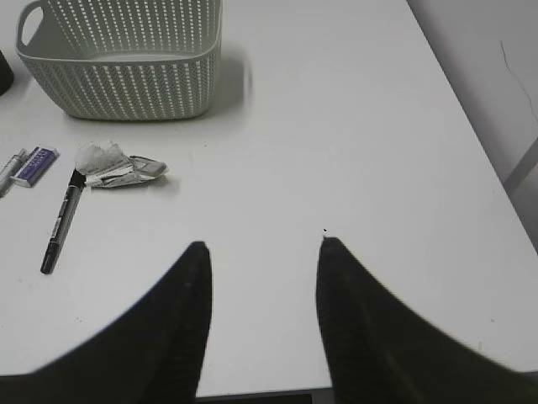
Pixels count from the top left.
Centering the claw on the green basket located at <127, 77> means moving it 13.0 cm left and 0.3 cm up.
Lining my fingers up with the black marker located at <60, 223> takes a sideways move of 18.3 cm left.
Relative to the end effector, the waste paper located at <118, 163> falls on the left.
